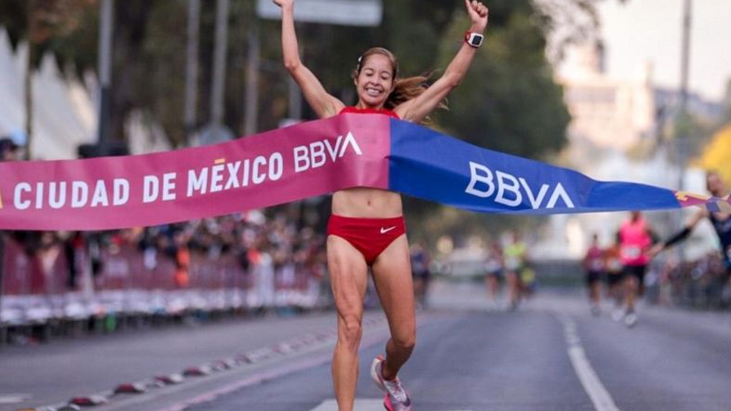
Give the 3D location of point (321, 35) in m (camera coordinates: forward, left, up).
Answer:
(50.87, 1.18, 4.56)

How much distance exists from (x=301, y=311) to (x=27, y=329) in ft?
67.1

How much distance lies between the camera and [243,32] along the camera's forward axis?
52177mm

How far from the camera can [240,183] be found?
35.9 ft

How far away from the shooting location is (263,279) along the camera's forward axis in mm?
39314

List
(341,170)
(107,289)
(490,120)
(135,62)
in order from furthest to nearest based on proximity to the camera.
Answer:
(490,120) → (135,62) → (107,289) → (341,170)

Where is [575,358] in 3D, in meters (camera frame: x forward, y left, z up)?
(20.21, -2.23, -1.63)

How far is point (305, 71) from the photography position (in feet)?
34.2

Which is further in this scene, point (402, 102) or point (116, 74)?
point (116, 74)

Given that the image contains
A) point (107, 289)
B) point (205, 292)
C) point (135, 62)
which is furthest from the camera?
point (135, 62)

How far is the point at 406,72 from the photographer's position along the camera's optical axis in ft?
162

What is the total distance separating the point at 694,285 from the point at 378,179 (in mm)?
45271

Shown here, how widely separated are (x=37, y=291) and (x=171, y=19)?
31369 mm

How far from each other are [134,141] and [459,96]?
46.5 feet

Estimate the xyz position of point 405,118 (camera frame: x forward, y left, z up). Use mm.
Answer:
(10499, -222, 482)

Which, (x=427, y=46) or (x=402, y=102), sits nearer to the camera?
(x=402, y=102)

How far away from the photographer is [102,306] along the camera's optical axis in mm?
27547

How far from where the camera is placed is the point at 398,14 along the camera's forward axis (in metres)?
48.1

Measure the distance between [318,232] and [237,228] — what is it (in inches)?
742

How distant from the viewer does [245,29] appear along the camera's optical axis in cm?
5155

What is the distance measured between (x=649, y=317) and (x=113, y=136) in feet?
37.8

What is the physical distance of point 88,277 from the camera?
26499 millimetres

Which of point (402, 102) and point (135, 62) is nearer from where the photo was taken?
point (402, 102)
